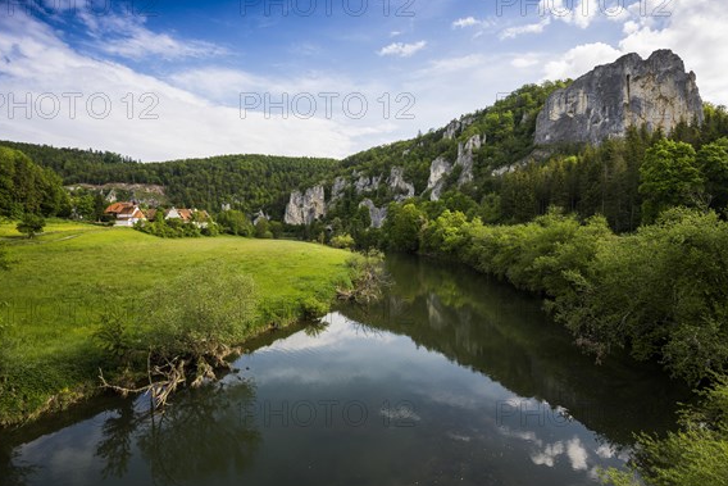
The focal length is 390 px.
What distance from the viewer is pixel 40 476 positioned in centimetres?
1328

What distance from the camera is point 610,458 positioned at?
14545mm

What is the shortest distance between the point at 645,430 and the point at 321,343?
18.6 metres

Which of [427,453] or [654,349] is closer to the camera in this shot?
[427,453]

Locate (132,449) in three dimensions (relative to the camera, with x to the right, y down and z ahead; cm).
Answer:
(-892, 796, 1504)

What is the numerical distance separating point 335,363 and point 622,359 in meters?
16.9

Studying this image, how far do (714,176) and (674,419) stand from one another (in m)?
31.6

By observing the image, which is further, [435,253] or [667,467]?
[435,253]

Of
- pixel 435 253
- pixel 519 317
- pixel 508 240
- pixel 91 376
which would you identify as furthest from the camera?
pixel 435 253

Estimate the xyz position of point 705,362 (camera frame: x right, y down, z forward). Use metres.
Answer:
(14.02, 4.90, 15.93)

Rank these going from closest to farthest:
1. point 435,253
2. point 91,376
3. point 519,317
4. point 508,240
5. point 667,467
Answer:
1. point 667,467
2. point 91,376
3. point 519,317
4. point 508,240
5. point 435,253

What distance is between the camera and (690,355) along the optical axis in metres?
16.5

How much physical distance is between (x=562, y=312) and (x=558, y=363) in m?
6.45

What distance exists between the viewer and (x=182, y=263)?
3994 centimetres

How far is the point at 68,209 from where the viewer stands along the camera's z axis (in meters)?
75.0

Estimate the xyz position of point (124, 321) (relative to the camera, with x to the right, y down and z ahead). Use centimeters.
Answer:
(-1335, 438, 2180)

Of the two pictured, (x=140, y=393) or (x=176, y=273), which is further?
(x=176, y=273)

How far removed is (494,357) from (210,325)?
679 inches

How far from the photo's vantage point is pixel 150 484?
43.7 feet

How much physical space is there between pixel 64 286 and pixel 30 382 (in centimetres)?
1326

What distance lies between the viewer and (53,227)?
184 ft

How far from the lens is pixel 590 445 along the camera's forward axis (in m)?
15.4

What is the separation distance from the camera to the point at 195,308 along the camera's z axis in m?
19.7
